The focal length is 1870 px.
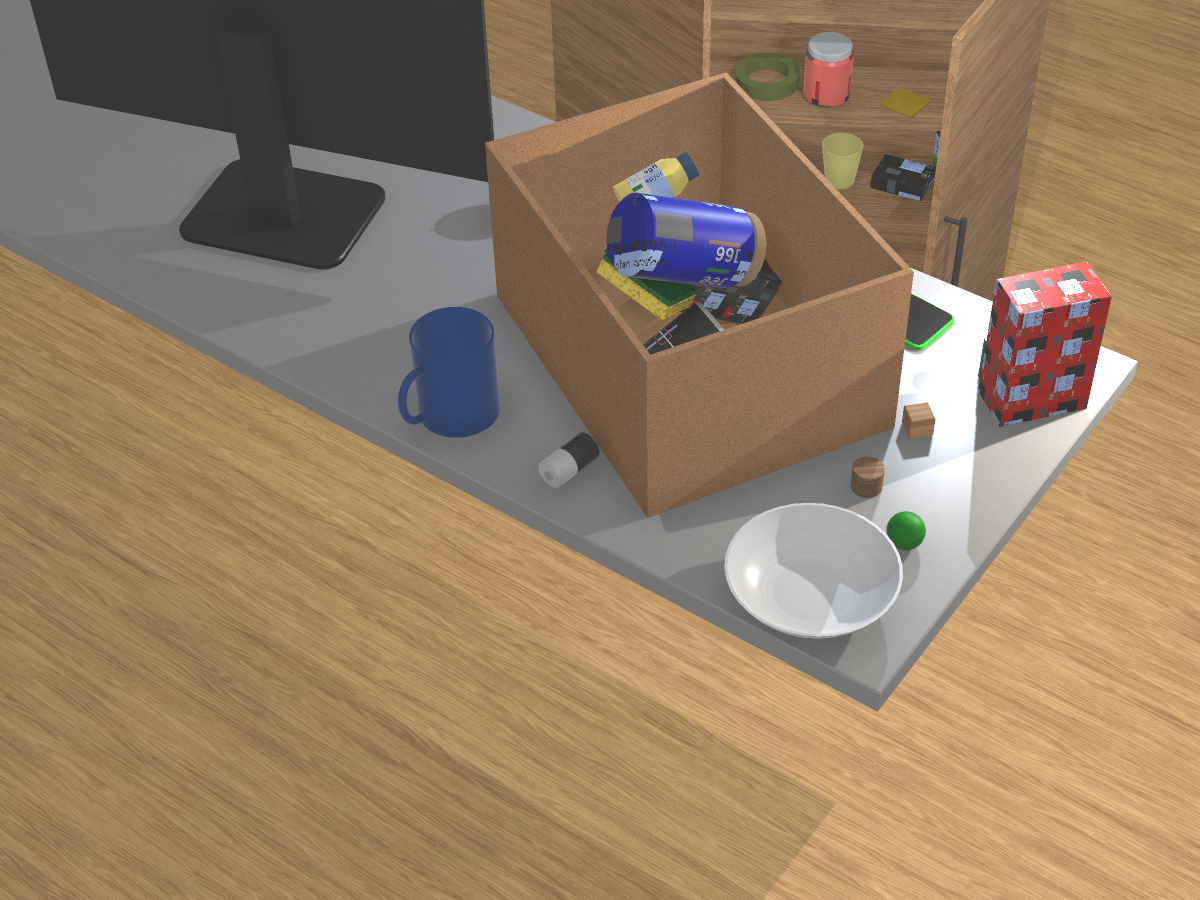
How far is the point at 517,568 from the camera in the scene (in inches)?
118.19

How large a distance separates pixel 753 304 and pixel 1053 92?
202.1cm

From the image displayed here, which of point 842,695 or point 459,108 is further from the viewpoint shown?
point 842,695

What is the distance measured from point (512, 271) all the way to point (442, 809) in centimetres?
91.7

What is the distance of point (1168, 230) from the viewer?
3.574 m

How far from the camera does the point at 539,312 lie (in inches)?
81.70

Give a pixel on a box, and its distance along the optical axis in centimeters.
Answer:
(1043, 343), 196.4 centimeters

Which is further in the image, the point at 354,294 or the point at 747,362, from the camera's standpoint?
the point at 354,294

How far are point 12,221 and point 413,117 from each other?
560 millimetres

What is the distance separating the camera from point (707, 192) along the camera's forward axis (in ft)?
7.360

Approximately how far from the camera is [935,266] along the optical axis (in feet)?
9.577

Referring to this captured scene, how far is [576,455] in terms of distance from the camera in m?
1.981

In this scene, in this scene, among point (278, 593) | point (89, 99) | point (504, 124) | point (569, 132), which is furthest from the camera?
point (278, 593)

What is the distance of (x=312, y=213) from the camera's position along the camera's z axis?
2318 mm

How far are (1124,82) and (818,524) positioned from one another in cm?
235.4

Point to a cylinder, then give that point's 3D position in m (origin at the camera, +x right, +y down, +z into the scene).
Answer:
(867, 477), at (0.278, 0.029, 1.948)

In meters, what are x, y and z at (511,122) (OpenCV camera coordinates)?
(-0.116, -0.430, 2.462)

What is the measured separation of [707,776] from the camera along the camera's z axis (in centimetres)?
271.0

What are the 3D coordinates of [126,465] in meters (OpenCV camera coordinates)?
(-0.805, 0.026, 3.187)
